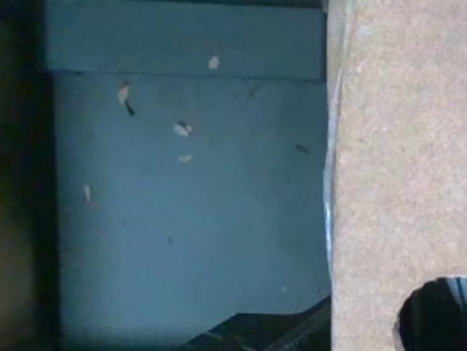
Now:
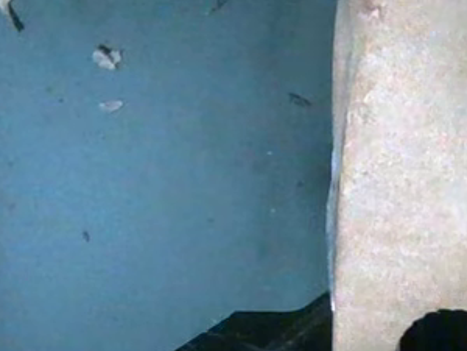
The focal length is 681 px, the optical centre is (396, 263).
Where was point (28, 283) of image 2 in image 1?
[133, 273]
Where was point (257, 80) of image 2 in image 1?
[275, 138]
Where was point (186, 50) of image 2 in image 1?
[231, 122]
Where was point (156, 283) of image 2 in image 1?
[214, 271]
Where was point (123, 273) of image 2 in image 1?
[193, 265]
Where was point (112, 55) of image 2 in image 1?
[186, 127]
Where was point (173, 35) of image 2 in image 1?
[223, 113]
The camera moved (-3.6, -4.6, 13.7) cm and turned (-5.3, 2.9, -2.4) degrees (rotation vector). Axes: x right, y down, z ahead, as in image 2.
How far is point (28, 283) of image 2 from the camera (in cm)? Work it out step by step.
In image 1: (133, 273)
Lens distortion: small
With the camera's turn undone = (133, 273) rotated by (5.3, -2.9, 2.4) degrees = (93, 197)
Shift in y = 197 - 283 = -86 px
Pixels from centre = 197 - 263 = -66 px
Depth = (focal length * move down - pixels from centre * move ahead) / shift = (681 * (-4.6) - (-66) * 13.7) / (-86) = (-3132.6 - (-904.2)) / (-86) = -2228.4 / (-86) = 25.9 cm
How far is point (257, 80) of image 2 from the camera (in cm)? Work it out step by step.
In image 1: (275, 138)
Lens distortion: small
With the camera's turn undone = (275, 138) rotated by (5.3, -2.9, 2.4) degrees = (243, 64)
Shift in y = 64 - 80 = -16 px
Pixels from centre = 64 - 263 = -199 px
Depth = (focal length * move down - pixels from centre * move ahead) / shift = (681 * (-4.6) - (-199) * 13.7) / (-16) = (-3132.6 - (-2726.3)) / (-16) = -406.3 / (-16) = 25.4 cm
